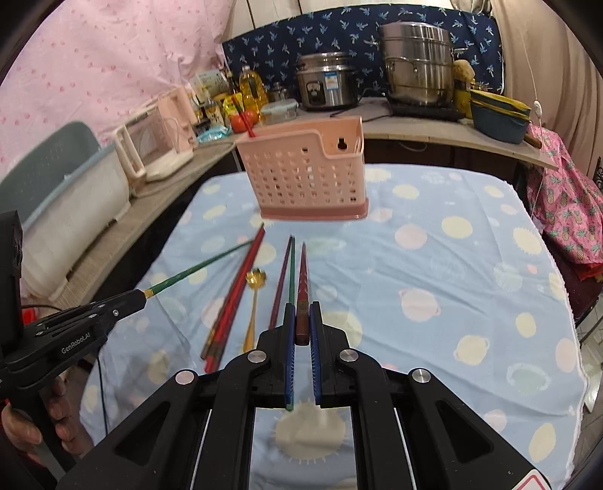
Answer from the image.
Query: Compare the depth of the point at (340, 441) and the point at (361, 233); which is closer to the camera?
Result: the point at (340, 441)
Query: camera to the point at (301, 435) longer than camera to the point at (312, 77)? Yes or no?
Result: no
Query: Give the depth of the point at (184, 161) relative to the camera.
Result: 0.57 m
Query: Depth of the point at (145, 134) from the viewer?
Result: 0.57 m
Query: distance from camera to the point at (317, 163)?
Result: 0.30 m
